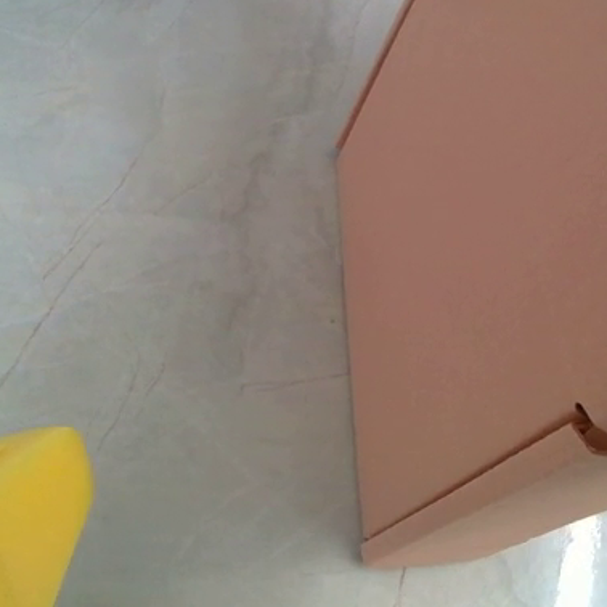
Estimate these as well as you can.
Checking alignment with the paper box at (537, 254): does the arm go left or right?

right

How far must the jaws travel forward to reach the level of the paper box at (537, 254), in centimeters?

3

